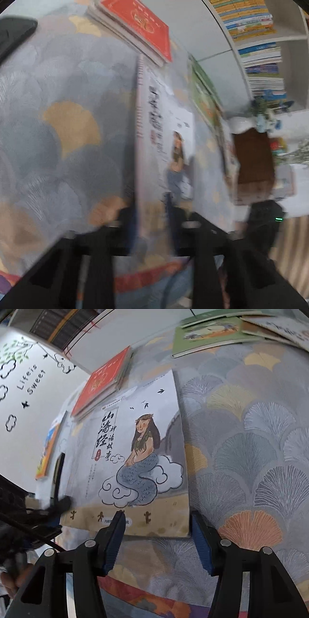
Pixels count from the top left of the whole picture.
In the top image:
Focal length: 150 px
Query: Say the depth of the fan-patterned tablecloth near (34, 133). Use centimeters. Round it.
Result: around 8 centimeters
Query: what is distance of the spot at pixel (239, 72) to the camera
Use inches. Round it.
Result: around 19 inches
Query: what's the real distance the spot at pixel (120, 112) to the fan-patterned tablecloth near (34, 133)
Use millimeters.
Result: around 92 millimeters
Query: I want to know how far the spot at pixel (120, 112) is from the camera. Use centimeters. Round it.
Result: around 15 centimeters
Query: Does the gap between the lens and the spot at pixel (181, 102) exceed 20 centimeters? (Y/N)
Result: Y
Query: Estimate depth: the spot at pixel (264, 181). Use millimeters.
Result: around 593 millimeters
